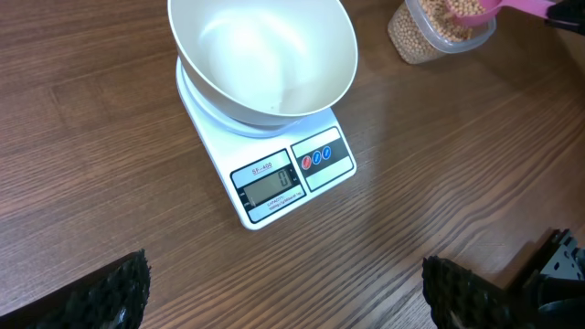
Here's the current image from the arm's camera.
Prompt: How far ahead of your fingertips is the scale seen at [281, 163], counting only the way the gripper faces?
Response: 20.7 cm

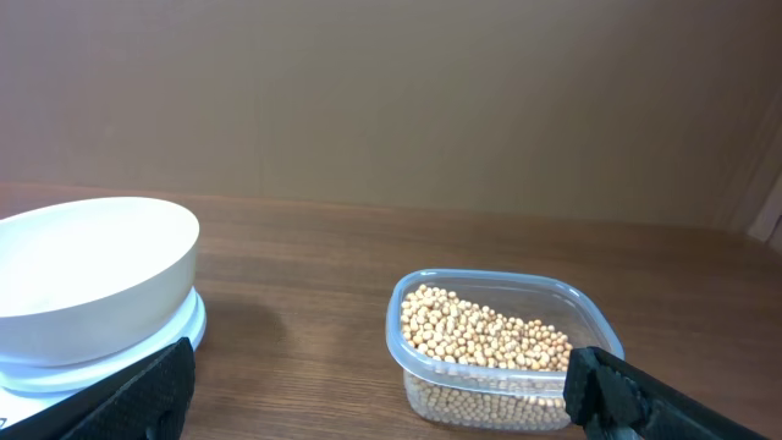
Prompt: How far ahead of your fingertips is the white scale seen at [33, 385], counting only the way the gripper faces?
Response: 11.6 cm

